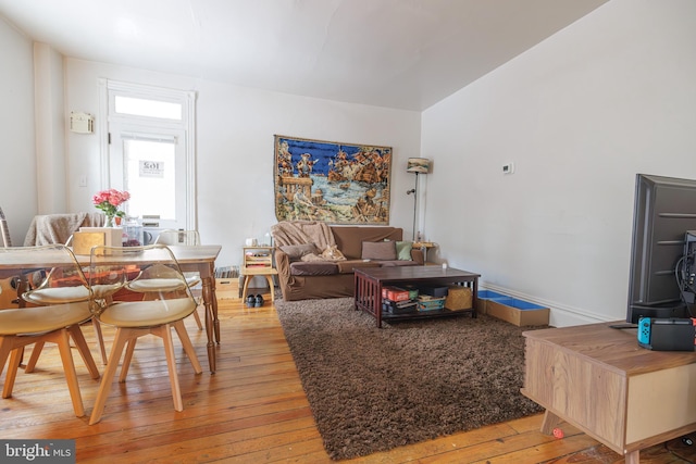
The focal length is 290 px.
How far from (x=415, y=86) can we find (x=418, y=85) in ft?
0.13

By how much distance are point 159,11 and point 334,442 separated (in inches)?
129

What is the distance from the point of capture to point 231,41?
2812 mm

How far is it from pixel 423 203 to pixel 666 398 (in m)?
3.76

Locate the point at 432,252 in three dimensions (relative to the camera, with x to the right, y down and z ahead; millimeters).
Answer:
(1273, 312, 4438)

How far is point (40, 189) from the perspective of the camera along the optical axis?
3076mm

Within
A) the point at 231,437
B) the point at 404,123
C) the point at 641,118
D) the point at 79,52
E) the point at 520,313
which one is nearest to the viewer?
the point at 231,437

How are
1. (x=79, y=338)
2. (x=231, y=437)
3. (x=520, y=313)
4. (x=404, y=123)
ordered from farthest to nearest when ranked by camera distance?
(x=404, y=123)
(x=520, y=313)
(x=79, y=338)
(x=231, y=437)

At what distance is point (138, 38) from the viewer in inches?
111

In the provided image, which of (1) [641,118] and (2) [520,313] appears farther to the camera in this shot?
(2) [520,313]

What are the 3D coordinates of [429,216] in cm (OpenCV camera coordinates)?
(125, -23, 453)

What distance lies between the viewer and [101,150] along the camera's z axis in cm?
341

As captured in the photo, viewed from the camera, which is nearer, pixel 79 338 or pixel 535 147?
pixel 79 338

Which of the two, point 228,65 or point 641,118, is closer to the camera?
point 641,118

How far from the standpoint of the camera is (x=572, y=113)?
2.52 m

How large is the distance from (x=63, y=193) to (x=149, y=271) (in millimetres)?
2676

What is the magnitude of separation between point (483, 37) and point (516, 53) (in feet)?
1.81

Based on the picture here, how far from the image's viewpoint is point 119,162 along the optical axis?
348cm

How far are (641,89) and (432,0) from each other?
64.0 inches

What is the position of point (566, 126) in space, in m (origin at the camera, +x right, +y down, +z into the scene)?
(1.91, -0.93, 2.58)

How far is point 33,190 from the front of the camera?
299cm

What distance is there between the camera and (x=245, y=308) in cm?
301

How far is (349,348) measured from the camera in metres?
2.09
